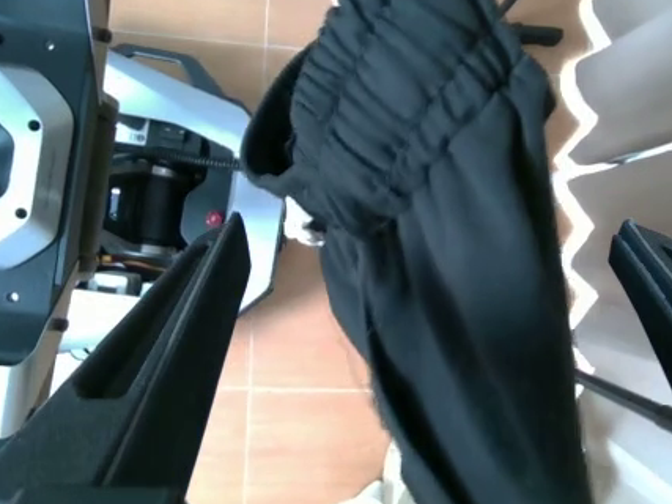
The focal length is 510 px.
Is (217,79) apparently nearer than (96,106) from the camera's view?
No

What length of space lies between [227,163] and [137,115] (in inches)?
7.25

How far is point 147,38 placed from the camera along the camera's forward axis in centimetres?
128.6

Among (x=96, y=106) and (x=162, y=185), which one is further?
(x=162, y=185)

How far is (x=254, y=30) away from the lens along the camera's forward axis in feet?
4.244

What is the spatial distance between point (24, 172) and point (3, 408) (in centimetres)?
16.3

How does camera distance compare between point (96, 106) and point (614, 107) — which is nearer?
point (96, 106)

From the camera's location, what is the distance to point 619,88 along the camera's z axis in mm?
1057

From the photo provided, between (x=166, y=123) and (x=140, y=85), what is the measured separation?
0.259ft

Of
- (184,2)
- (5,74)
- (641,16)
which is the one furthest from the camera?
(184,2)

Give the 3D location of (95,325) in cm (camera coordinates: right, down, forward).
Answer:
(-44.5, 13.8, 99.8)

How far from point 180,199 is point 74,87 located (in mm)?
677

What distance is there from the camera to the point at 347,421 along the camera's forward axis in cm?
132.4

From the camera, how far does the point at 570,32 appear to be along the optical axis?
1.218 meters

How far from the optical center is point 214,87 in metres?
1.055

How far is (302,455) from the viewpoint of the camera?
1.325m

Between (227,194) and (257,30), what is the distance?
49.8 cm

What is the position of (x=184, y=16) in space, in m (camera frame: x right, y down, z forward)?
(-0.361, -0.570, 1.284)

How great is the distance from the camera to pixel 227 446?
1.317 m

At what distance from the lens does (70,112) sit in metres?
0.386

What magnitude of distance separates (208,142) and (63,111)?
0.680 metres

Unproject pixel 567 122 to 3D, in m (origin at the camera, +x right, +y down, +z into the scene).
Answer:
(0.596, -0.335, 1.251)

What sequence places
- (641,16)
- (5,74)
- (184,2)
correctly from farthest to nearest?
(184,2), (641,16), (5,74)
